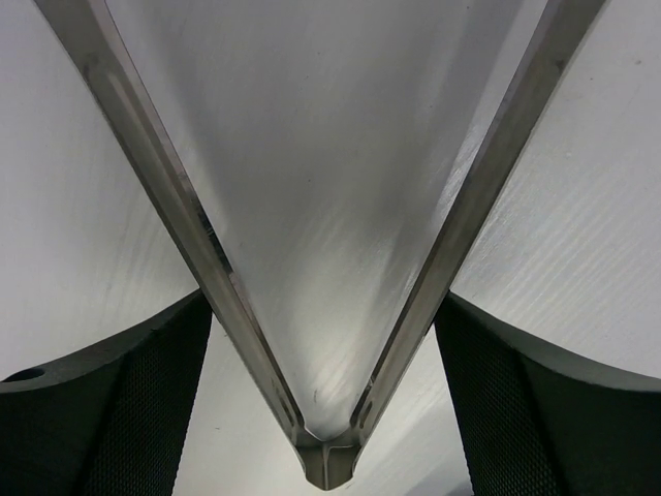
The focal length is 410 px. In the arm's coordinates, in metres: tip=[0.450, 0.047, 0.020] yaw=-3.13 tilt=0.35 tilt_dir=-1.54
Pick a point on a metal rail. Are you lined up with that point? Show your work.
Metal rail: pixel (84, 25)
Going straight down, the gripper lands at: (322, 291)
Error right in the image: about -0.063 m
Error up in the image: about 0.089 m
Image right, in the arm's axes = (cos(yaw), sin(yaw)) = (cos(-3.13), sin(-3.13)) = (-1.000, -0.012)
Image up, in the arm's axes = (-sin(yaw), cos(yaw)) = (0.012, -1.000)
Move = error right * image right + error up * image up = -0.063 * (-1.000, -0.012) + 0.089 * (0.012, -1.000) = (0.064, -0.088) m
New position = tip + move = (0.450, 0.047) + (0.064, -0.088) = (0.514, -0.041) m
Distance to move = sqrt(0.064^2 + (-0.088)^2) = 0.109 m
Lined up (within 0.02 m)? 0.109 >= 0.02, so no
